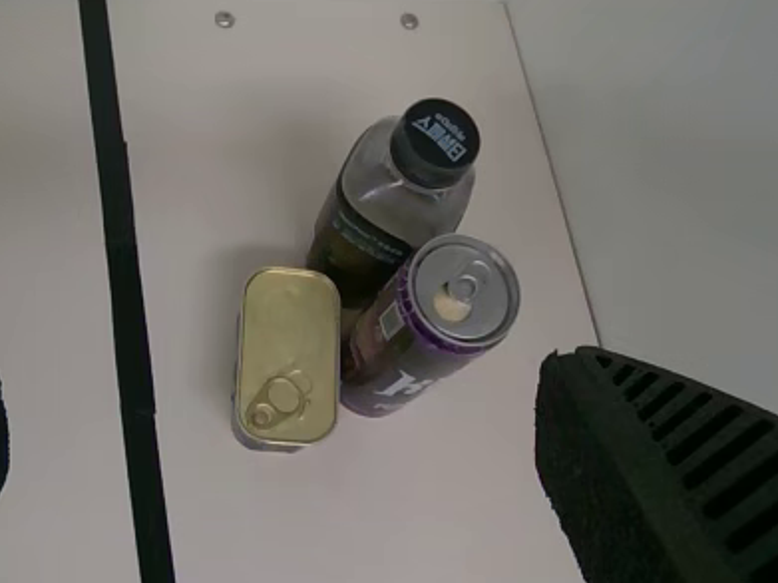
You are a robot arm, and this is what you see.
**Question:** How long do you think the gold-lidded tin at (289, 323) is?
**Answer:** Roughly 10.3 centimeters at its longest.

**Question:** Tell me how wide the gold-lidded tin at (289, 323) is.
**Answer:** About 5.5 centimeters, judging by the image.

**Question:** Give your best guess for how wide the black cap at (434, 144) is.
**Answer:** The black cap at (434, 144): about 3.8 centimeters.

